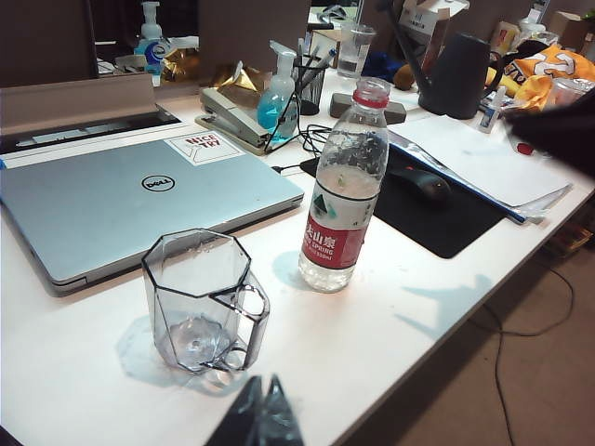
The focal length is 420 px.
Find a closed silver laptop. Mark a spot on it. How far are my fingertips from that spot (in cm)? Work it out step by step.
Where the fingertips would meet: pixel (264, 393), depth ~ 9.5 cm
Closed silver laptop: pixel (130, 200), depth ~ 50.8 cm
Forward = object depth - fingertip depth = 50.8 - 9.5 = 41.3 cm
Right of the fingertips ~ -20.1 cm
Down from the fingertips ~ -6.7 cm
Straight-line distance = sqrt(forward**2 + right**2 + down**2) = sqrt(41.3**2 + (-20.1)**2 + (-6.7)**2) = 46.4 cm
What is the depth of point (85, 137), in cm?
66.0
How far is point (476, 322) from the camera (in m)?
1.61
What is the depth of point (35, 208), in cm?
46.8
